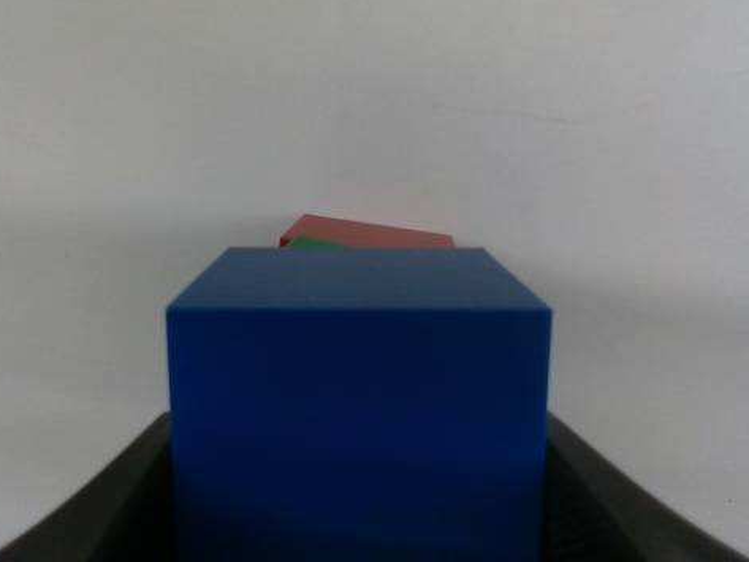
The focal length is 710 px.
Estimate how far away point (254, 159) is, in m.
0.230
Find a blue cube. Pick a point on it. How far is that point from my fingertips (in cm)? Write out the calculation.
Where the fingertips would meet: at (364, 473), depth ≈ 11.9 cm
Blue cube: at (360, 355), depth ≈ 9.8 cm
Forward = object depth - fingertip depth = 9.8 - 11.9 = -2.1 cm
Right of the fingertips ≈ -0.2 cm
Down from the fingertips ≈ -2.2 cm
Total distance = √(forward² + right² + down²) = √((-2.1)² + (-0.2)² + (-2.2)²) = 3.0 cm
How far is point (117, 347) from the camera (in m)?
0.246
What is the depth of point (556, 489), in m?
0.097
